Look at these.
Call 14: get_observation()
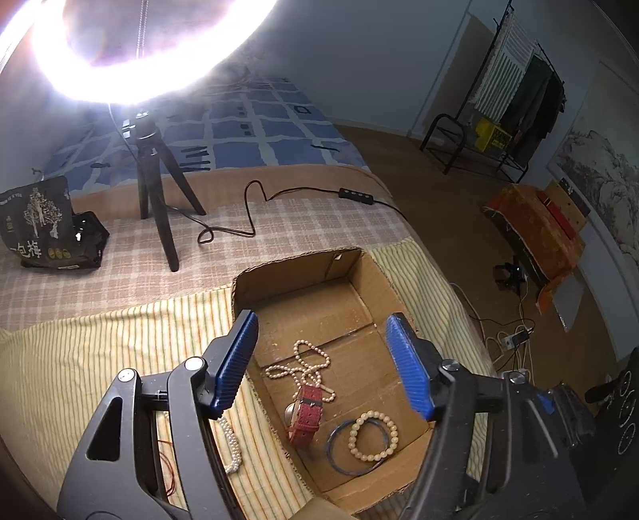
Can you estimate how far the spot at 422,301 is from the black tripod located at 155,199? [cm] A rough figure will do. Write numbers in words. thirty-nine centimetres
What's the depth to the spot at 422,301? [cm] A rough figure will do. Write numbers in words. thirty-five centimetres
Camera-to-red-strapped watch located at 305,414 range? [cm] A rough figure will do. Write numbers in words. seventeen centimetres
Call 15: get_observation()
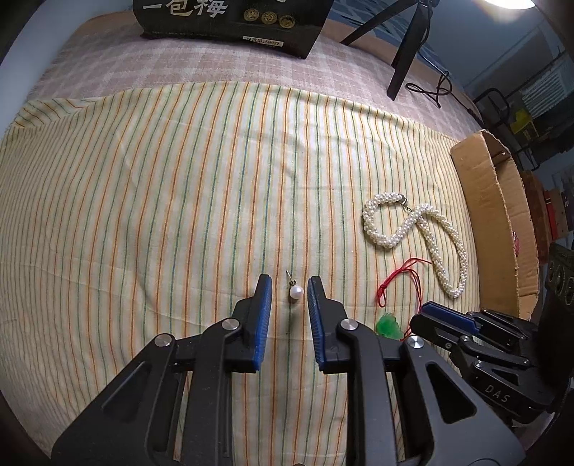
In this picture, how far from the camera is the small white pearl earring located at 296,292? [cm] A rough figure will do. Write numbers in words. fourteen centimetres
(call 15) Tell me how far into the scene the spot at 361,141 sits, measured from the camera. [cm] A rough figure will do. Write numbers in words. eighteen centimetres
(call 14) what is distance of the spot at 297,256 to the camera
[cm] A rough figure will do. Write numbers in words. twenty-seven centimetres
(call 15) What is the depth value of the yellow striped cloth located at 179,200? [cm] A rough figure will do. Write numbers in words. thirteen centimetres
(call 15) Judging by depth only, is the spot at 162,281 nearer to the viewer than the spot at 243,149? yes
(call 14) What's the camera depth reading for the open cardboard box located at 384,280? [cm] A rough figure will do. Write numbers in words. twenty-eight centimetres
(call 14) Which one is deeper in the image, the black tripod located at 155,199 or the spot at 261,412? the black tripod located at 155,199
